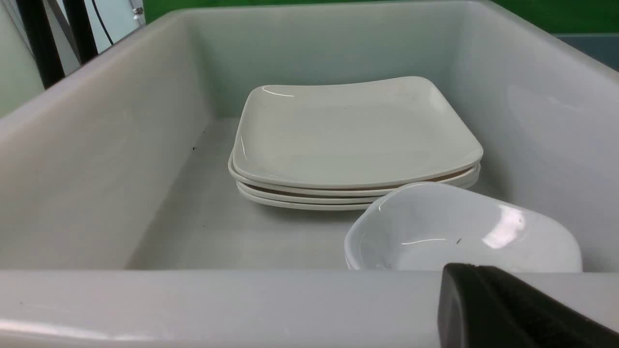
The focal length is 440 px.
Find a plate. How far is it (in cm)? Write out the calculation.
Pixel: (368, 134)
Endpoints: (235, 141), (466, 127)
Apparent size = sqrt((466 - 235)^2 + (141 - 127)^2) = 231 px
Real size ≈ 22.6 cm
Distance from the camera = focal length * real size / apparent size = 440 * 22.6 / 231 = 43.0 cm
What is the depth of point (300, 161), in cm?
40.7
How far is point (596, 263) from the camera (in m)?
0.28
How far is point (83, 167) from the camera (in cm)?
30.6
